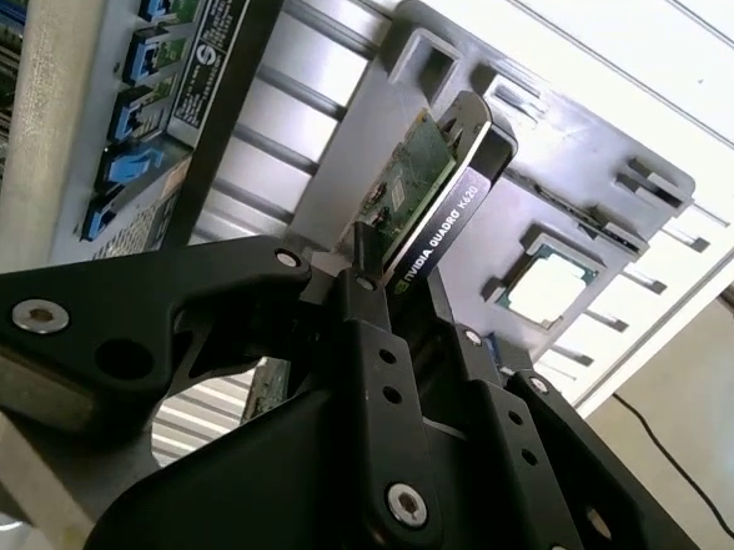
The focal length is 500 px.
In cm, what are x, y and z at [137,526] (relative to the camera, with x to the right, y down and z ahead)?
(-2.4, 2.7, 5.2)

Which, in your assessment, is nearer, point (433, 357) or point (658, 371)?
point (433, 357)

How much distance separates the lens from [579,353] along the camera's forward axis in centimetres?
38.7

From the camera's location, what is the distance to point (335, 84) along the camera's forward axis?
0.956 ft

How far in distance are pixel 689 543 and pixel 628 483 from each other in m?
0.012

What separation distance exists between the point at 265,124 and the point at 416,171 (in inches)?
7.49

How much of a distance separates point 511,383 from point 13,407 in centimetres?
9.4

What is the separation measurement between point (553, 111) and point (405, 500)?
27.9cm

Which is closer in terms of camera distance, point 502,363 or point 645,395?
point 502,363

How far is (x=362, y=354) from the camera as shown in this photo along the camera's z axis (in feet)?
0.286

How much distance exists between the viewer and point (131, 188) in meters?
0.221

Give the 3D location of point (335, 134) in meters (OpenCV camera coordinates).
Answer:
(-0.020, -0.087, 0.306)

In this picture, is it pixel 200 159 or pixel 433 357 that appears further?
pixel 200 159

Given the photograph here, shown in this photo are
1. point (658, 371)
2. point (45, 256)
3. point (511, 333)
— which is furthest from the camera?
point (658, 371)

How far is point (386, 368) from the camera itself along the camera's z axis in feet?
0.285

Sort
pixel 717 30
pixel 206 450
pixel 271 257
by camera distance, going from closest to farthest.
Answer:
1. pixel 206 450
2. pixel 271 257
3. pixel 717 30

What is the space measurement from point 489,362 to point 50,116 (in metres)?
0.134

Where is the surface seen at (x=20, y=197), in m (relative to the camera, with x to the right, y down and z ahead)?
(-0.104, -0.023, 0.148)

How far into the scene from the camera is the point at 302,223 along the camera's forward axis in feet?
1.090

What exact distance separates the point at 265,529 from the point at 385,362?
0.037 meters

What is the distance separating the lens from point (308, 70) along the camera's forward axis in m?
0.288

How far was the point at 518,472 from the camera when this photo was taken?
0.250ft

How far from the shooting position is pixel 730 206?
12.69 inches
